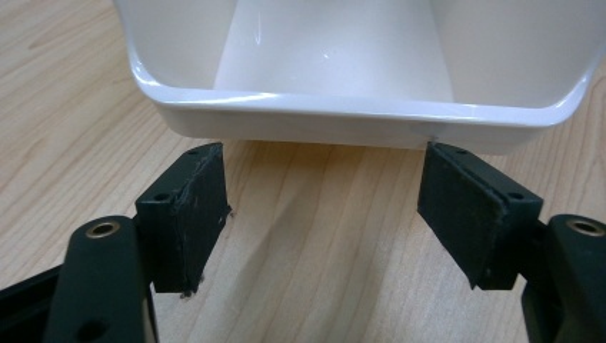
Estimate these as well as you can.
Looking through the camera, the spot at (x=69, y=113) is about 16 cm away.
Looking through the camera, the spot at (x=233, y=215) is about 13 cm away.
Looking through the camera, the spot at (x=242, y=133) is about 10 cm away.
